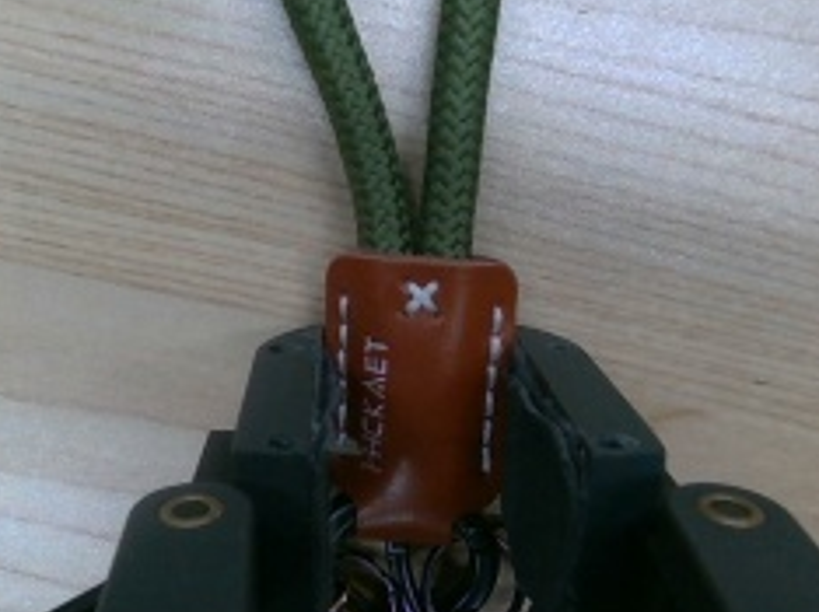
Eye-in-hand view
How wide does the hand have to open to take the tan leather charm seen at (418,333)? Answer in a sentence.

The tan leather charm seen at (418,333) measures 1.8 centimetres across.

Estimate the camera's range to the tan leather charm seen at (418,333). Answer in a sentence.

The distance between the lens and the tan leather charm seen at (418,333) is 8.2 centimetres.

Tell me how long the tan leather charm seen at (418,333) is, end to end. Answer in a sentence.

Measured end to end, the tan leather charm seen at (418,333) is approximately 3.2 centimetres.

